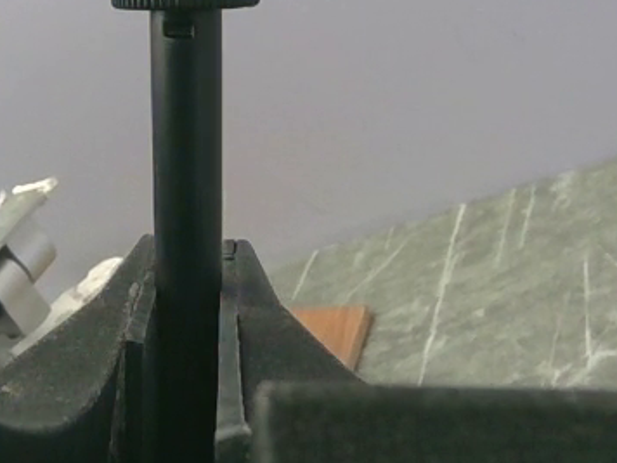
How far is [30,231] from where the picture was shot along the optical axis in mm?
489

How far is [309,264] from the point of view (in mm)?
747

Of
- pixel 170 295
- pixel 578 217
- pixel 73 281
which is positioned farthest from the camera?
pixel 73 281

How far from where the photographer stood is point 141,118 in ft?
2.237

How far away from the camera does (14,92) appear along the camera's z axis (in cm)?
67.5

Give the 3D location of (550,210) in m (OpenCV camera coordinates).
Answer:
(0.198, -0.019, 0.650)

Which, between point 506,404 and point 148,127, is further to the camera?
point 148,127

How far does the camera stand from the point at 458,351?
0.590 m

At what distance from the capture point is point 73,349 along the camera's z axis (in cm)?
8.8

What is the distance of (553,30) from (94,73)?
1.273ft

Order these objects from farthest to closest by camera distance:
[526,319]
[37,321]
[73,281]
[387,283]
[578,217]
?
[73,281] → [387,283] → [578,217] → [526,319] → [37,321]

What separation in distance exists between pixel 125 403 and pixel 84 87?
2.101 ft

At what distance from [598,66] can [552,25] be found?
5.4cm

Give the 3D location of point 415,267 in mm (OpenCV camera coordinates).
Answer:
(90, 30, 677)

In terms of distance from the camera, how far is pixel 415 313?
0.638m

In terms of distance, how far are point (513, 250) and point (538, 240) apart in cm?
2.1

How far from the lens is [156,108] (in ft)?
0.337

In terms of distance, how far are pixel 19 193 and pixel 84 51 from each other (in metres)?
0.200

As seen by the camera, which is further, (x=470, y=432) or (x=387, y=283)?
(x=387, y=283)

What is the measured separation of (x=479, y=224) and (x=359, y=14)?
0.213 m

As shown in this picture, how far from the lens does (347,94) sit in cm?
64.7

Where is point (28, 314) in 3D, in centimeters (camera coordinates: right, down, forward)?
(-18.1, 5.4, 47.4)

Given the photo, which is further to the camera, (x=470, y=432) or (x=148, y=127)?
(x=148, y=127)
